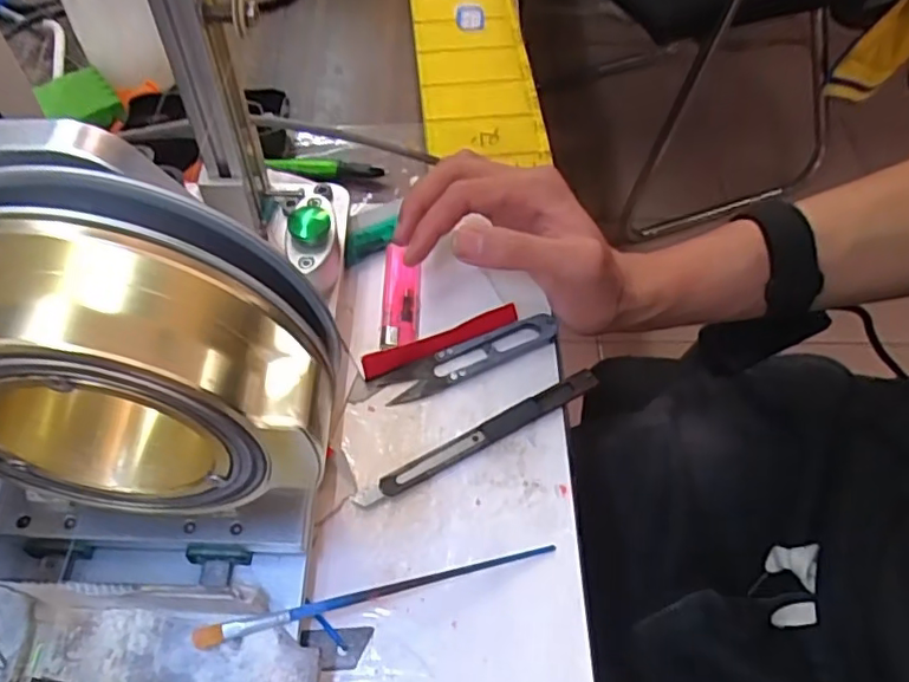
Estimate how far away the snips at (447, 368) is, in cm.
36.6
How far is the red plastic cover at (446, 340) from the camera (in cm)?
37.2
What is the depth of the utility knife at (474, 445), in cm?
34.3
